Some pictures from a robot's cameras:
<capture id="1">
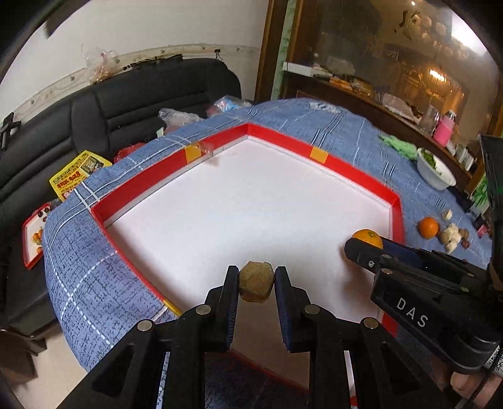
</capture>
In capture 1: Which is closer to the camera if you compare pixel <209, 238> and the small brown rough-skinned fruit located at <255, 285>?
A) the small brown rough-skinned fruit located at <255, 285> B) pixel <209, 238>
A

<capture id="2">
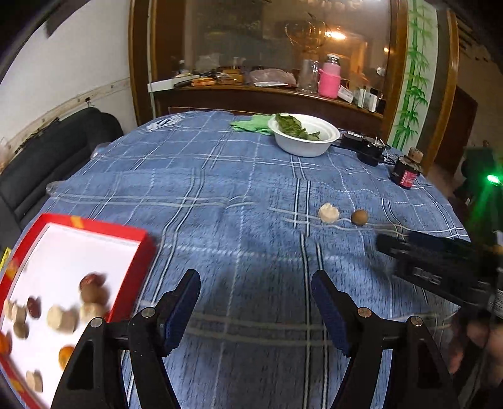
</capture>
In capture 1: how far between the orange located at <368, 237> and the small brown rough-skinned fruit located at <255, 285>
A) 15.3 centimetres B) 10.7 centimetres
B

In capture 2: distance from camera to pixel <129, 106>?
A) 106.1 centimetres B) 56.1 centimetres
A

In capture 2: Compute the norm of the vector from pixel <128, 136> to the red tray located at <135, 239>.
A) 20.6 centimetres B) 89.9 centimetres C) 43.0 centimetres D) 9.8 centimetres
C

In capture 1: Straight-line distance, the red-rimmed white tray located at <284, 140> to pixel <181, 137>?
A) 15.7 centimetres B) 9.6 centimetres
A

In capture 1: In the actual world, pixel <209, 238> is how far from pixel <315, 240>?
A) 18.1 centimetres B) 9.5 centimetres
B

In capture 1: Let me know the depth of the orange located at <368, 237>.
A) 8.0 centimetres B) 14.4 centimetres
B

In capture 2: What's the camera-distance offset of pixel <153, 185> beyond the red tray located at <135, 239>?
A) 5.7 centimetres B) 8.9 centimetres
B

